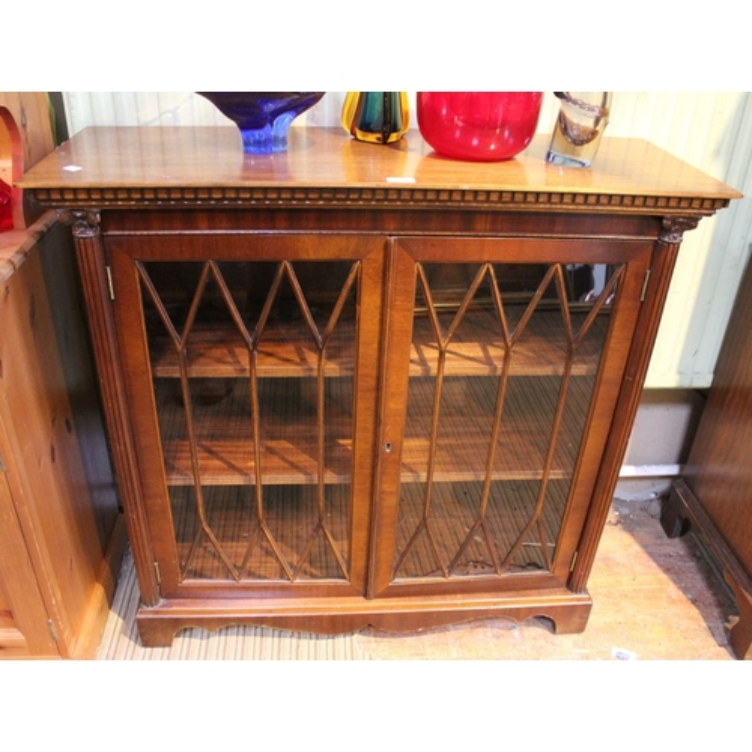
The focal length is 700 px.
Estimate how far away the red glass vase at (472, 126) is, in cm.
96.0
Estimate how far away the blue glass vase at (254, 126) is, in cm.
96.7
